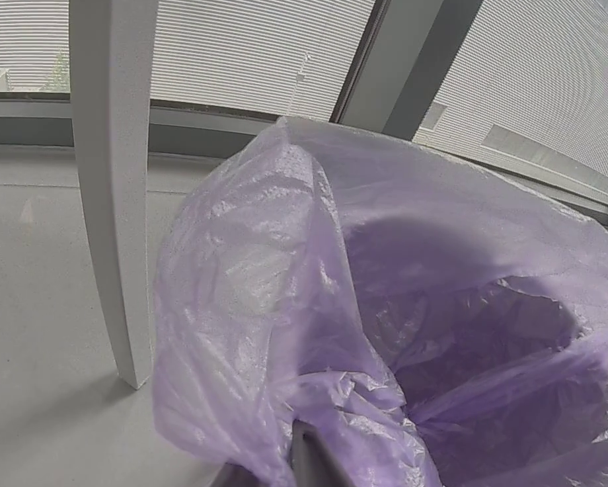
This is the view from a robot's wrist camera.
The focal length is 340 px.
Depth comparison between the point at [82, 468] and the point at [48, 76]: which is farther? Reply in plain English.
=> Of the point at [82, 468] and the point at [48, 76], the one farther from the camera is the point at [48, 76].
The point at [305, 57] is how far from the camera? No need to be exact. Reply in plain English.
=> Relative to the camera, the point at [305, 57] sits at a depth of 58 cm.
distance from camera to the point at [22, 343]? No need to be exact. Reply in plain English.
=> Seen from the camera, the point at [22, 343] lies at a depth of 28 cm.
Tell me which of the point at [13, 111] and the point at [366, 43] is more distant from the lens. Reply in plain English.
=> Of the two, the point at [13, 111] and the point at [366, 43], the farther is the point at [366, 43].
